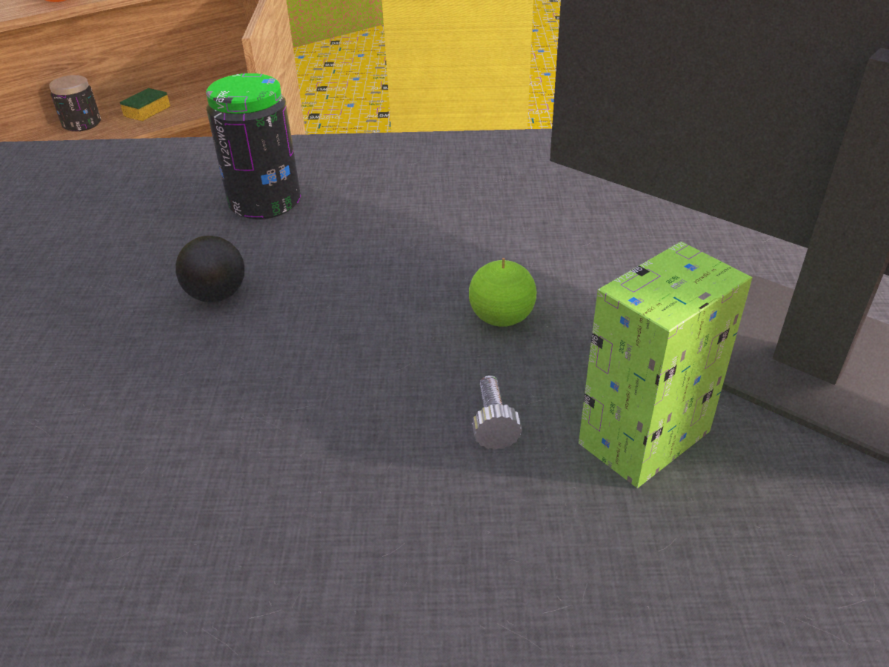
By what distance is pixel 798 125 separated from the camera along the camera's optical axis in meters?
0.611

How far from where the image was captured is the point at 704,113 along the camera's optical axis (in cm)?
65.6

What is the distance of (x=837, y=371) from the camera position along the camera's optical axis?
668 millimetres

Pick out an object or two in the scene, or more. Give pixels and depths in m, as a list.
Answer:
- ball (210,268): 0.760 m
- jar (253,144): 0.862 m

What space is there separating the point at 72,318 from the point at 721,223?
70.4cm

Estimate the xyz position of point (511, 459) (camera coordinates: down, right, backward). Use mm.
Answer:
(101, 54, -634)

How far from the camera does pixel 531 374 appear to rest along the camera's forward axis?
0.711 m

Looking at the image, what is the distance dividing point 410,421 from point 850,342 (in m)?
0.369

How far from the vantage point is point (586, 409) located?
0.616 meters

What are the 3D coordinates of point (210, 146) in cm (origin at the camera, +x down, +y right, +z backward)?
(-25.5, -32.0, -107.8)

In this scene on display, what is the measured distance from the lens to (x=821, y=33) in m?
0.568

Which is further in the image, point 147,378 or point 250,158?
point 250,158

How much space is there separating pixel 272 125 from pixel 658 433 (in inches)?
21.14

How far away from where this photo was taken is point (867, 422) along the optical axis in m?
0.642

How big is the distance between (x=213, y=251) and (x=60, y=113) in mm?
1119

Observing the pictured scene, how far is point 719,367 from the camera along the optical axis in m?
0.596

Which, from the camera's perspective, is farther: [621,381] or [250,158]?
[250,158]
